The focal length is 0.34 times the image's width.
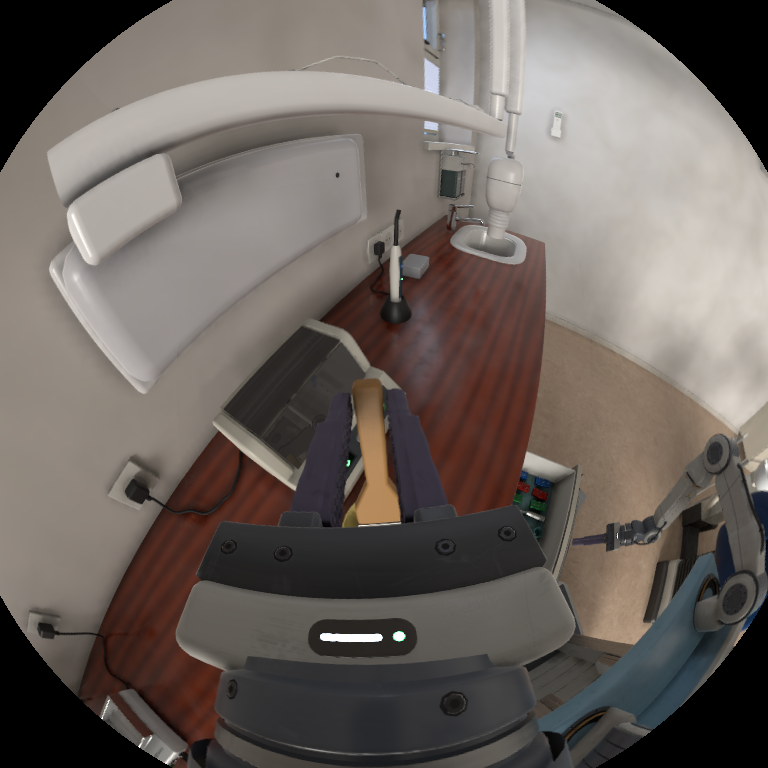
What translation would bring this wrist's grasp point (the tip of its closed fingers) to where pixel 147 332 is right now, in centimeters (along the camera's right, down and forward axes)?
(-23.2, -6.4, 2.2)

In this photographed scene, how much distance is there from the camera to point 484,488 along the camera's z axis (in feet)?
1.305

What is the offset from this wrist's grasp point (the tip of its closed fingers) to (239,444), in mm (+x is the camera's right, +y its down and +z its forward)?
(-182, 68, 141)

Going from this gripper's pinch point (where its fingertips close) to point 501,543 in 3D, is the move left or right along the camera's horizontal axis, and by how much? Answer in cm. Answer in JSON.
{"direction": "right", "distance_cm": 3.6}

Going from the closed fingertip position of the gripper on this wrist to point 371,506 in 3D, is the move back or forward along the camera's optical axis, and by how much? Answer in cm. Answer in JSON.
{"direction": "forward", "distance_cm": 2.5}

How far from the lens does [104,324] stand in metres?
0.143

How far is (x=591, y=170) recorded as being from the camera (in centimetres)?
93.0

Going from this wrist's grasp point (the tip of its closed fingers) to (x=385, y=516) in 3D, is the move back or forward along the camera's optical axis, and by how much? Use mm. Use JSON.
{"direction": "forward", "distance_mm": 31}

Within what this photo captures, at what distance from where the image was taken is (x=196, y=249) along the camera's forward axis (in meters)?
0.205

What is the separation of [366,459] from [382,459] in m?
0.011

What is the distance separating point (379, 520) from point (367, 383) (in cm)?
12.4

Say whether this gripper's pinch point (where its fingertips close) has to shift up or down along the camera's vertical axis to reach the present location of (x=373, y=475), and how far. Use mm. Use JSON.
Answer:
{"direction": "down", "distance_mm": 53}

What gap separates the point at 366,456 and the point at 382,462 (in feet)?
0.040

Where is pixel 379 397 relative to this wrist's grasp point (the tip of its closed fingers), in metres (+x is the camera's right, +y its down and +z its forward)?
(0.007, -0.004, -0.014)

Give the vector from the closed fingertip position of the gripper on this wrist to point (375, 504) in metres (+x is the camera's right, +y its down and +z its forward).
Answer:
(0.003, 0.082, 0.024)

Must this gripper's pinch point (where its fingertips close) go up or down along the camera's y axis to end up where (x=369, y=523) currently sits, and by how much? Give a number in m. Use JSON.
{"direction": "down", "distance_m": 0.107}

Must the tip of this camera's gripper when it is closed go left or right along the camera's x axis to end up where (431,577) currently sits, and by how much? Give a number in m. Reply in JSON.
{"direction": "right", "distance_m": 0.019}

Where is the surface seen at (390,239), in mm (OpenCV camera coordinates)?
(22, -492, 808)

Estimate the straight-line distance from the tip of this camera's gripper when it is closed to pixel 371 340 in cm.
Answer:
46.1

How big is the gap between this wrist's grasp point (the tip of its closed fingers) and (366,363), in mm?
299
